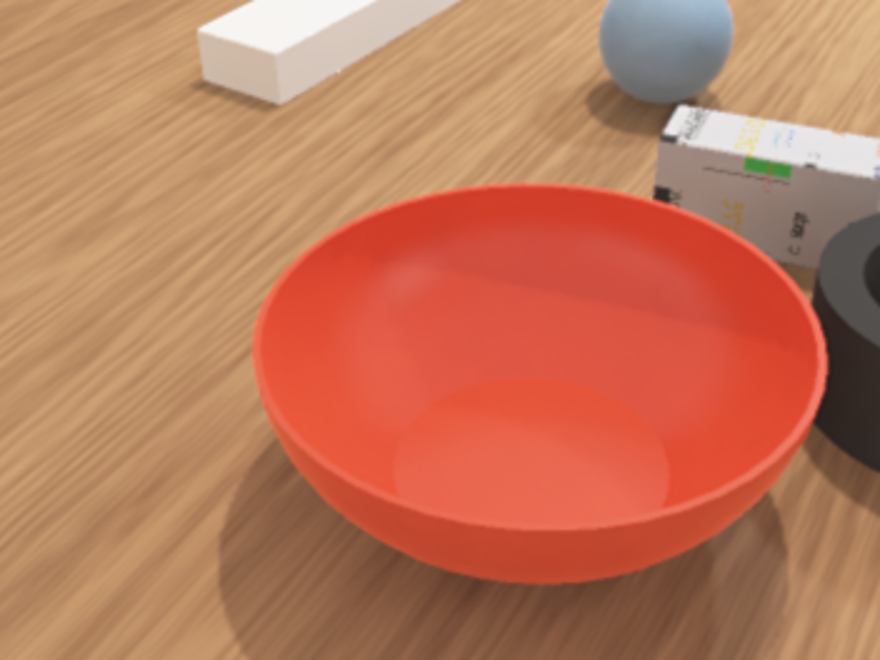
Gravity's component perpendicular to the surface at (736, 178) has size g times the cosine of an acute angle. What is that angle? 90°
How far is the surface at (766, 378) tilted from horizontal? 59°
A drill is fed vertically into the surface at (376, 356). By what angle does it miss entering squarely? 47°
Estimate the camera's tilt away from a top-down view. 53°
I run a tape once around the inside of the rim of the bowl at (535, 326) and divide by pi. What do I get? 17 cm
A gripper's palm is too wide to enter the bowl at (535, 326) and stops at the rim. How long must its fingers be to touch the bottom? 6 cm
